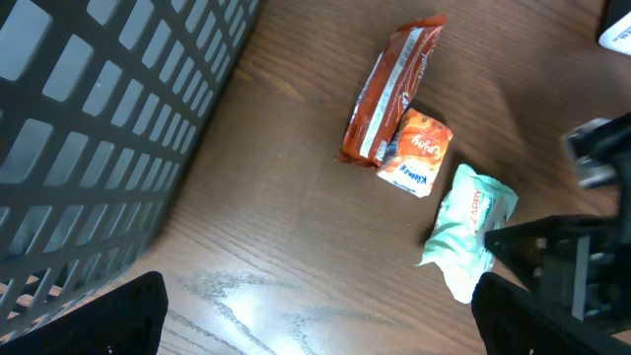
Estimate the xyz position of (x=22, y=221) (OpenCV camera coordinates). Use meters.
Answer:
(-0.126, 0.018, 0.135)

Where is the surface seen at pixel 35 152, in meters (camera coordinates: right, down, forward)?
(-0.113, -0.010, 0.126)

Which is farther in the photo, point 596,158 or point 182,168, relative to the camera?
point 182,168

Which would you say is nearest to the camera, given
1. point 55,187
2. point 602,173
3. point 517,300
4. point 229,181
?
point 517,300

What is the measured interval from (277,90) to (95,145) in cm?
21.1

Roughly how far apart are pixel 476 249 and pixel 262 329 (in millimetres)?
228

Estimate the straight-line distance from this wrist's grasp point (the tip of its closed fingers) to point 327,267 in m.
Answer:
0.240

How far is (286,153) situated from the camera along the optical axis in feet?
1.109

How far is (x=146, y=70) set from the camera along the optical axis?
0.176 metres

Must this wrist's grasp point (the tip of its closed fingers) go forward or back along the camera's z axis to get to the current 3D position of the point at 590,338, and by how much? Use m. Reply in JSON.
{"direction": "back", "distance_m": 0.038}

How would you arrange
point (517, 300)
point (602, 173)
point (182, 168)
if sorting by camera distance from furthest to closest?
point (182, 168)
point (602, 173)
point (517, 300)

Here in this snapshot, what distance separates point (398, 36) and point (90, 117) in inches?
11.16

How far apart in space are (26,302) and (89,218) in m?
0.049

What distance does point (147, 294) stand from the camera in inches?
3.42

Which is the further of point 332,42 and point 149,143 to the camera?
point 332,42

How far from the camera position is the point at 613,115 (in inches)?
13.78

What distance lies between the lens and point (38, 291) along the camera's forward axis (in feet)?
0.547

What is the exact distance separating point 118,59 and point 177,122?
9.7 centimetres

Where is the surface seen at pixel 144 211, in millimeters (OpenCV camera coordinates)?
(-141, 27, 259)

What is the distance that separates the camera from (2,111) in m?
0.107

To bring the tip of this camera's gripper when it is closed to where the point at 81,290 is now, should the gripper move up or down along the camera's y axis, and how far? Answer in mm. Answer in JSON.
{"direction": "down", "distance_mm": 42}

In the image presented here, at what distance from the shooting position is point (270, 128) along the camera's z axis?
34.0 centimetres

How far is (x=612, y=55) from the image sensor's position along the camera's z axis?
35.6cm

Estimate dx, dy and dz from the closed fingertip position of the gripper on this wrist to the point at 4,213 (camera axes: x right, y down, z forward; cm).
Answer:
(-12.2, -2.0, 2.9)

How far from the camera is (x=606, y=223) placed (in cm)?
18.7

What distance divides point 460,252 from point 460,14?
0.262 m

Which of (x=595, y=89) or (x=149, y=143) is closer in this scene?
(x=149, y=143)
